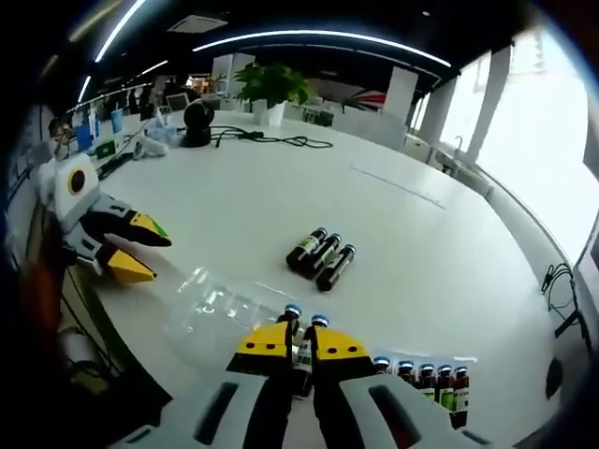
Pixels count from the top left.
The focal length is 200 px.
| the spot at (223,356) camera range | 0.122 m |
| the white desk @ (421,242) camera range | 0.298 m |
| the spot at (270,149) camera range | 0.523 m |
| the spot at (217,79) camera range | 3.470 m |
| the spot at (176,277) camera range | 0.166 m |
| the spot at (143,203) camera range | 0.240 m |
